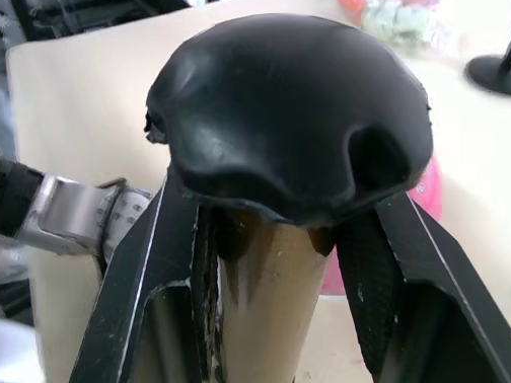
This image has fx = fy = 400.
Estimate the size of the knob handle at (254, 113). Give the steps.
Physical size ≈ 4.7 cm
Endpoints: (147, 99), (432, 138)
Size in the image = sqrt((432 - 147)^2 + (138 - 99)^2) = 288 px
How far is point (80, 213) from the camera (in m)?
0.328
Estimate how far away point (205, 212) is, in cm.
7.4
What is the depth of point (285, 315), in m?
0.091
